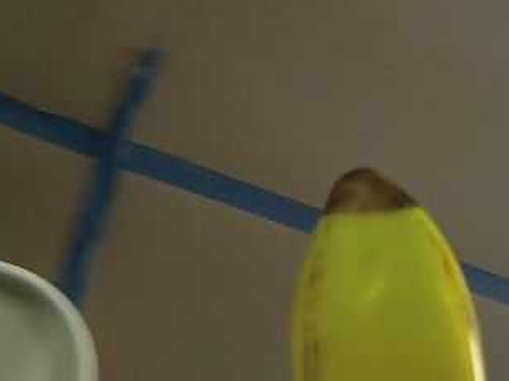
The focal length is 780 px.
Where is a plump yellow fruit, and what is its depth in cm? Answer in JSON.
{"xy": [384, 336], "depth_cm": 11.8}
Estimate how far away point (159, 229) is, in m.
0.28
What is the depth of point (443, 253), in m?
0.13
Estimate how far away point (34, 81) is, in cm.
26.5
